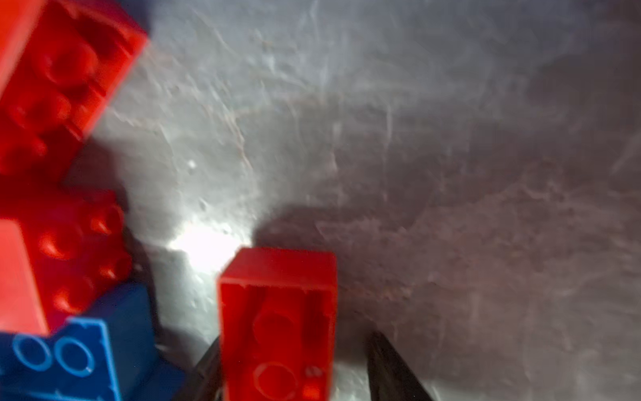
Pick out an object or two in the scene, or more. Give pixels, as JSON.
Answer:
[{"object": "red brick", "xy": [277, 296]}]

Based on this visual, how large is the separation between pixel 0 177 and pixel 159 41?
60 mm

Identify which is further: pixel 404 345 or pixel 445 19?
pixel 404 345

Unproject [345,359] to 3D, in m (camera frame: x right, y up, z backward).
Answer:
(0.009, -0.055, -0.101)

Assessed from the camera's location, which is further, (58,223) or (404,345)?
(404,345)

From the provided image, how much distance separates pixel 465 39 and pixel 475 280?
6.6 cm

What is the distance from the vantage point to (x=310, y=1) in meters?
0.073

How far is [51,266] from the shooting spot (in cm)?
6.9

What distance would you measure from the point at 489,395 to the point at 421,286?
0.154ft

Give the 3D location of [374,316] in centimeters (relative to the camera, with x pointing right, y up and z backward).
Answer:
(1.8, -3.8, -9.6)

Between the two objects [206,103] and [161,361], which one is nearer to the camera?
[206,103]

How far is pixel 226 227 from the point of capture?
91 millimetres

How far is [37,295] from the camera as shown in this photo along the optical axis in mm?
67

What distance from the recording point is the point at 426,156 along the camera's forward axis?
0.269 ft

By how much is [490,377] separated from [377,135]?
88 millimetres

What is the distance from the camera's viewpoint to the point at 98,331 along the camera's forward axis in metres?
0.081

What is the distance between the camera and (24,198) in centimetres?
7.3

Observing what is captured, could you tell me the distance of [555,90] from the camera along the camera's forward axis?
0.251ft
